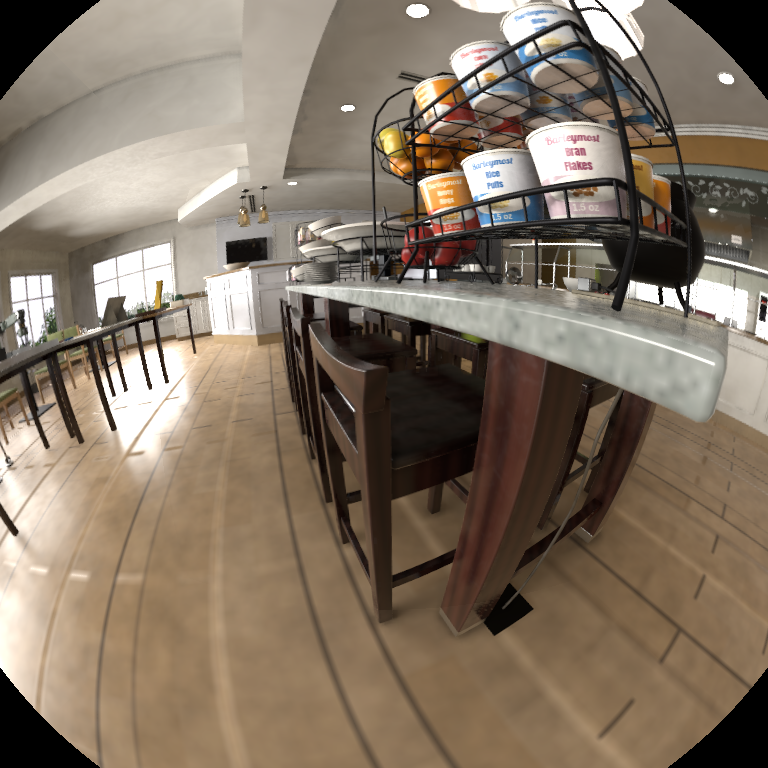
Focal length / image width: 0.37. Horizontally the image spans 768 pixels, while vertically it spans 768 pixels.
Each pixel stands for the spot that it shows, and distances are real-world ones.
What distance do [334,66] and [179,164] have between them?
2.669m

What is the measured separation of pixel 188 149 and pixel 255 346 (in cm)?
295.0

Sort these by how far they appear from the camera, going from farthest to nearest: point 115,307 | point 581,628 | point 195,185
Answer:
1. point 195,185
2. point 115,307
3. point 581,628

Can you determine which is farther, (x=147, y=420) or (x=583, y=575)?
(x=147, y=420)

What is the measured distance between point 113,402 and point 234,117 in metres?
3.109

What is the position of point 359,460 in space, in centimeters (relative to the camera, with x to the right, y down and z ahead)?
(-3.8, 12.0, 43.9)

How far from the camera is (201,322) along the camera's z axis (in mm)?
5191

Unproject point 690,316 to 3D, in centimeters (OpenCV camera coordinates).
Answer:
(74.1, -16.3, 39.5)

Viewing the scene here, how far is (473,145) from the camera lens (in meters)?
0.482

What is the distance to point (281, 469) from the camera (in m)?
1.345

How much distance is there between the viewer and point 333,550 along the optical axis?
89.8cm

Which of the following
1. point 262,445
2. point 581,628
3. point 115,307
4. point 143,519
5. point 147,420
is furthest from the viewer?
point 115,307

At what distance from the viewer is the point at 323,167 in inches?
138.93

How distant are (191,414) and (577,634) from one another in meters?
2.579

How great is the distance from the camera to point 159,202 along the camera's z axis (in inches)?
132.36

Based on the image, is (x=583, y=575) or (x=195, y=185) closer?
(x=583, y=575)

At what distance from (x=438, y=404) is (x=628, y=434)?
2.134ft

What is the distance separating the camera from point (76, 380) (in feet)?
9.627

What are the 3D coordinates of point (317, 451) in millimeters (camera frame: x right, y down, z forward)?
(-248, 251, 1033)

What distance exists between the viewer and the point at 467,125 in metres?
0.284

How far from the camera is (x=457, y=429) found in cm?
50.3

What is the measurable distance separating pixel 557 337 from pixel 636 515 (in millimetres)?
1371

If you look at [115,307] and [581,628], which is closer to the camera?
[581,628]
